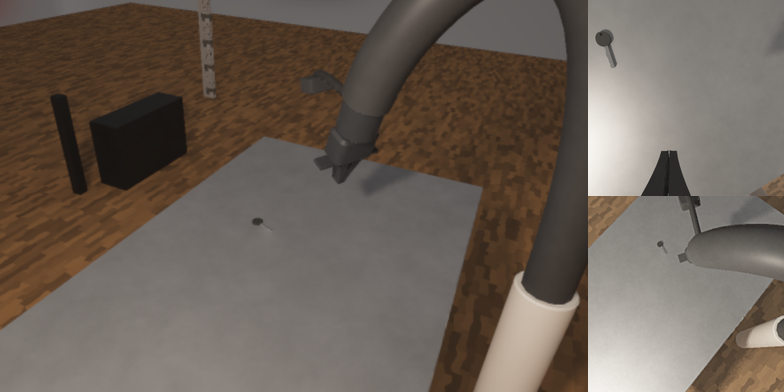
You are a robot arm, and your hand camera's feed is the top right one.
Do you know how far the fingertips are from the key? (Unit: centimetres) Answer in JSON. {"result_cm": 18.0}
